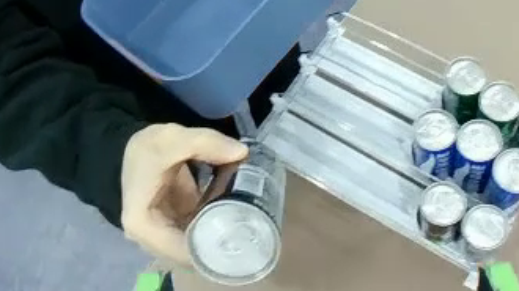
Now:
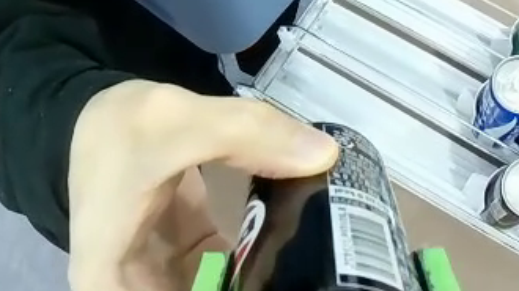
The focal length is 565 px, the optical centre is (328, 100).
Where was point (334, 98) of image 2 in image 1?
[311, 145]
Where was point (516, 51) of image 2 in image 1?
[443, 106]
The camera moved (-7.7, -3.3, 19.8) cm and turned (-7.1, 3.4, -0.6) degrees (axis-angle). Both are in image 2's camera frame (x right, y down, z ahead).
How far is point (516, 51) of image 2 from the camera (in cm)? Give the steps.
Same point in image 1: (443, 106)
Lens distortion: too large to triangulate
Depth by eye ≈ 53.4 cm
